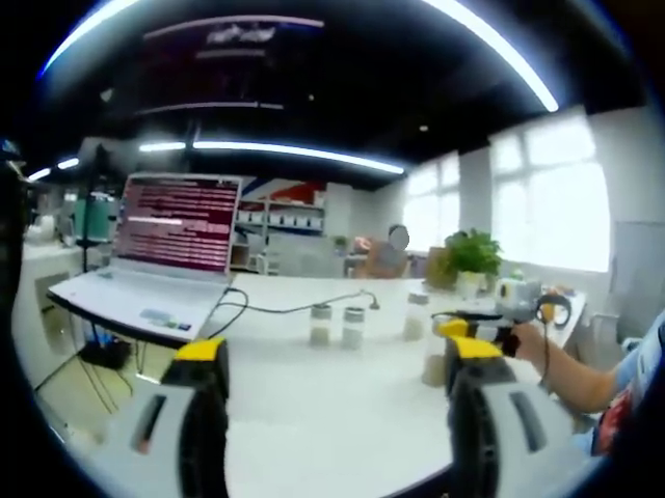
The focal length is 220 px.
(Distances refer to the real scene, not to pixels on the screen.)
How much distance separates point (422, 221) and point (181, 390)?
430.8 centimetres

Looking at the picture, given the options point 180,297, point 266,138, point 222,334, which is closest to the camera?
point 180,297

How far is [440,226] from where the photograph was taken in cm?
346.7

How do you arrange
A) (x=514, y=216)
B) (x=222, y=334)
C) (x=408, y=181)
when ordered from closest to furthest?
(x=222, y=334) < (x=514, y=216) < (x=408, y=181)

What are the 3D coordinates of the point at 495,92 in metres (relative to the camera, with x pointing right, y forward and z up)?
(1.859, 1.561, 1.823)

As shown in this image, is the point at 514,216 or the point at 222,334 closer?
the point at 222,334

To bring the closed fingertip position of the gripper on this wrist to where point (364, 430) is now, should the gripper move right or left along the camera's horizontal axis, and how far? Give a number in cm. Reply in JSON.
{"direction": "right", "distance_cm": 3.6}

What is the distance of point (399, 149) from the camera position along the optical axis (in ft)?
12.611

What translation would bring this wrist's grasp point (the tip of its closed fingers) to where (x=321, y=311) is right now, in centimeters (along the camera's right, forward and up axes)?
(-3.5, 32.9, -9.2)

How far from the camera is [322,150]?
3.698 meters

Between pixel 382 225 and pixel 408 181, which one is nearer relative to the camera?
pixel 408 181

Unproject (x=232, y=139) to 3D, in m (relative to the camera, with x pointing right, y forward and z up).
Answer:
(-1.961, 3.293, 1.962)

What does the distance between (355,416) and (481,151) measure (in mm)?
3522

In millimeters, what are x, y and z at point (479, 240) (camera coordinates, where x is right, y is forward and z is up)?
(783, 1023, 32)

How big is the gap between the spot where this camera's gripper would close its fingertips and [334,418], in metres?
0.211

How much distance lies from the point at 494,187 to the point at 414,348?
292.5cm

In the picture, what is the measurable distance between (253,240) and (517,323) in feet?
14.498

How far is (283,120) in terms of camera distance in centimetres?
291.4

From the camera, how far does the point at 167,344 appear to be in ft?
0.583

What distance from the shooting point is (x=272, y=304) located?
70.8 cm

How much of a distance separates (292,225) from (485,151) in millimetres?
4449

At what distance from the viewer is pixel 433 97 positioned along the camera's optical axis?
78.15 inches

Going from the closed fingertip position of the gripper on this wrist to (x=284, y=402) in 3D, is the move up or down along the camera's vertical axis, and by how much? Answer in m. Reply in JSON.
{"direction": "down", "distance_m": 0.177}

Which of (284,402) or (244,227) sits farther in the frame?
(244,227)

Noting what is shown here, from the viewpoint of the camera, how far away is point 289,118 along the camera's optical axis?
9.407 ft

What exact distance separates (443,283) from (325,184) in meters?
4.931

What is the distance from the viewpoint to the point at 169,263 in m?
0.376
